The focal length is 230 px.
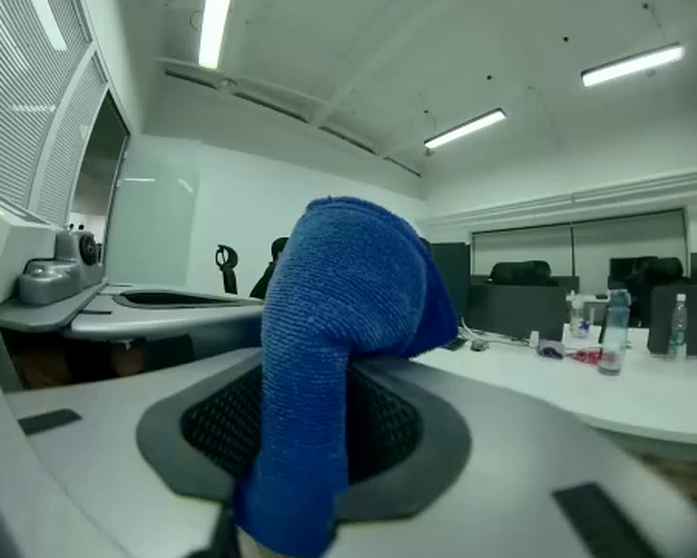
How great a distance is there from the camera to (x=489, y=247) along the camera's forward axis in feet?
12.465

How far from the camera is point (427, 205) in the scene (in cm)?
469.1

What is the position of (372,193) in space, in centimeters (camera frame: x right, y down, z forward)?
(45.3, -148.7, 394.7)

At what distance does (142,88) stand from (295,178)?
2333 mm

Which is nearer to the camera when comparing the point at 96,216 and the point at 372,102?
the point at 96,216

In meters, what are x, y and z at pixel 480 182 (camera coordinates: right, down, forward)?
(2.362, -1.574, 3.692)

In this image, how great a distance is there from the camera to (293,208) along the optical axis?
3070mm

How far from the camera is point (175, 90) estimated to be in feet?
6.420

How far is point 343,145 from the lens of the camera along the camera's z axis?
3607 millimetres

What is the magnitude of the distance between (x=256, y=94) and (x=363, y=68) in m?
1.730

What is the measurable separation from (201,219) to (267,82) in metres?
1.786

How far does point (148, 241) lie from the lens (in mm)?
1950

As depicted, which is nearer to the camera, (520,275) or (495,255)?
(520,275)

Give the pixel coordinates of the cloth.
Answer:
(324, 350)

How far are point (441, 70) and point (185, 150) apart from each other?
3291 millimetres

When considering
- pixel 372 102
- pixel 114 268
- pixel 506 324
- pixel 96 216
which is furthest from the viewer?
pixel 372 102

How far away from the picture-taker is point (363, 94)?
2677mm

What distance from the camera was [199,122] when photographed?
7.312 ft
